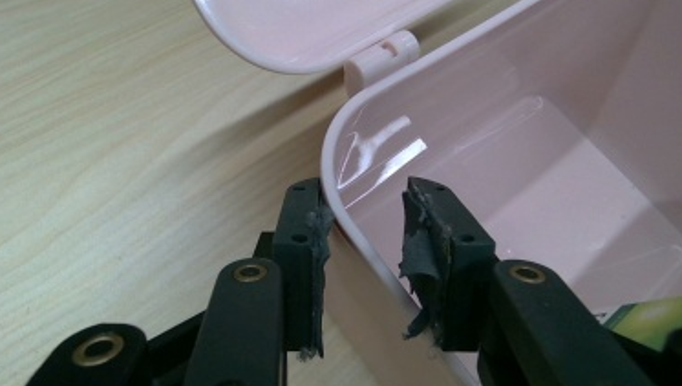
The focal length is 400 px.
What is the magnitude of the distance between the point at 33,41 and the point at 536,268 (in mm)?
293

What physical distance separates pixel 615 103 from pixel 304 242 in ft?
0.83

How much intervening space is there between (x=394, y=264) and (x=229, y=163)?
0.353 feet

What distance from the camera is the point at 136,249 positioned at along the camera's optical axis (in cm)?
20.0

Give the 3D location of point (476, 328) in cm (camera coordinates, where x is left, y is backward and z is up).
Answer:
(-2.7, -8.0, -2.7)

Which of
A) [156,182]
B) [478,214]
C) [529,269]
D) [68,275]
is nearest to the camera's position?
[529,269]

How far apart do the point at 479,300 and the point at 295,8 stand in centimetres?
11.7

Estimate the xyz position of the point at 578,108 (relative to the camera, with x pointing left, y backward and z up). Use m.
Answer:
(-0.158, -0.266, 0.056)

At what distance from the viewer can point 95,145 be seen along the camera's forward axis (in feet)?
0.71

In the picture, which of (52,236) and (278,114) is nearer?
(52,236)

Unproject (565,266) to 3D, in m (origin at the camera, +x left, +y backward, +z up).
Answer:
(-0.131, -0.233, -0.043)

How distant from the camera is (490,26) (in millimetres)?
135

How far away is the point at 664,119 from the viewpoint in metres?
0.23

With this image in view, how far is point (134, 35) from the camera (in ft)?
0.81

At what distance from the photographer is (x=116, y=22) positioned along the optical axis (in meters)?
0.25

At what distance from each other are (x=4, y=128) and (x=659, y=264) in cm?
38.7

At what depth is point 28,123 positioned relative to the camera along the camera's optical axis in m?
0.21

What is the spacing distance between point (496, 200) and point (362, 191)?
0.08 meters

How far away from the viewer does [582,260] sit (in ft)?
0.77

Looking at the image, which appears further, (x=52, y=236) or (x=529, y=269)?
(x=52, y=236)

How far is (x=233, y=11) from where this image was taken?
12.6cm

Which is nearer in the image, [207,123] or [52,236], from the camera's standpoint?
[52,236]

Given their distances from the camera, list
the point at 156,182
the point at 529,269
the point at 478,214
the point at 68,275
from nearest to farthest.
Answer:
the point at 529,269 < the point at 68,275 < the point at 156,182 < the point at 478,214
